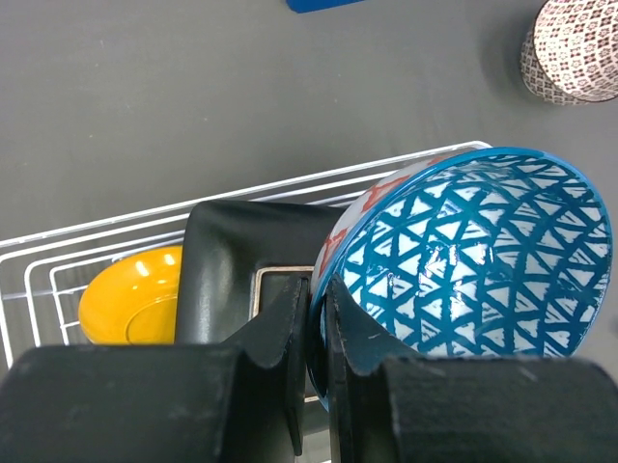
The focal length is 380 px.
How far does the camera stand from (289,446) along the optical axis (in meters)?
0.09

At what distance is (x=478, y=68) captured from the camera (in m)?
0.41

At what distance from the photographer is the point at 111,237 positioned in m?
0.36

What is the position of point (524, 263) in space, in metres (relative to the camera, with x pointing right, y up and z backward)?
(0.096, -0.015, -0.171)

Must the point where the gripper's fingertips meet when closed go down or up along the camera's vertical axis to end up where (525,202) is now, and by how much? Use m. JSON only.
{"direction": "up", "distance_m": 0.032}

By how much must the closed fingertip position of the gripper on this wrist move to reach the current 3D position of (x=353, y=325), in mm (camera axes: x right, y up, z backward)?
(9, -3, 58)

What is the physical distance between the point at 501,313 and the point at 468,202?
56mm

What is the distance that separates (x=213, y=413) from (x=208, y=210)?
23.1 centimetres

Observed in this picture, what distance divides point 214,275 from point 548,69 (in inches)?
16.03

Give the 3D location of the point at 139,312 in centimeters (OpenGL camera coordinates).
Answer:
(-12.5, -5.7, -26.8)

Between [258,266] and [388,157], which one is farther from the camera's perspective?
[388,157]

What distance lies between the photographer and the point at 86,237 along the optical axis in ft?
1.18

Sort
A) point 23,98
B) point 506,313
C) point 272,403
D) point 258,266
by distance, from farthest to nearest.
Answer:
point 23,98 > point 258,266 > point 506,313 > point 272,403

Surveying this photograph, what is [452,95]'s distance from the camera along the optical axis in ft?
1.34

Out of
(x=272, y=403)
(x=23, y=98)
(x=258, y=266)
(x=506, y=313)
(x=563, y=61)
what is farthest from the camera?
(x=563, y=61)

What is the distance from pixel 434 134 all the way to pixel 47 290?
0.42 m

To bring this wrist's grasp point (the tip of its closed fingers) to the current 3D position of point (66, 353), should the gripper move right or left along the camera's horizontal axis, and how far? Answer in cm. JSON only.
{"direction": "left", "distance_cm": 2.4}

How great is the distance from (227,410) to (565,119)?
505 mm

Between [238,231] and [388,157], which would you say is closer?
[238,231]

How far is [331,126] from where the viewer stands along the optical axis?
0.39 meters

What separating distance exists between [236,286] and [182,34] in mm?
284

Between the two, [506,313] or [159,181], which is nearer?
[506,313]

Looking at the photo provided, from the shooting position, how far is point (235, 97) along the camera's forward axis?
38.3 centimetres

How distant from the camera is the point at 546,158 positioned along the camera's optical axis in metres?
0.13

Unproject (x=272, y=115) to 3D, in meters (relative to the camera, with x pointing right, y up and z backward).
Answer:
(-0.042, 0.120, -0.386)

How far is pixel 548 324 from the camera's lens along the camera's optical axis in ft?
0.55

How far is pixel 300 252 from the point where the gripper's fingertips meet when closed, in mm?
123
